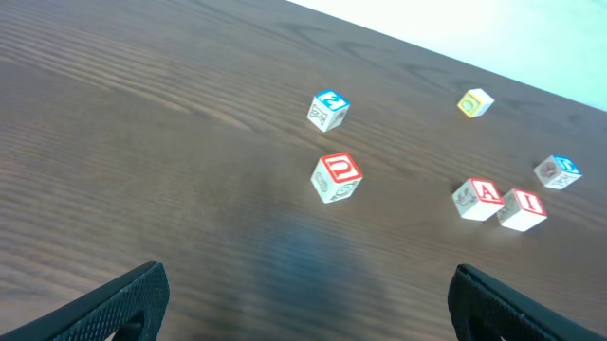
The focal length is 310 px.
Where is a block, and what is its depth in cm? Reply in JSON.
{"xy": [336, 175], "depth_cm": 25.9}
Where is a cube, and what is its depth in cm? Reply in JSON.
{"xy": [477, 198], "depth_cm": 29.4}
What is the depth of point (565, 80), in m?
0.609
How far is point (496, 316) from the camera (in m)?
0.073
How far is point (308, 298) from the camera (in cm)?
21.8
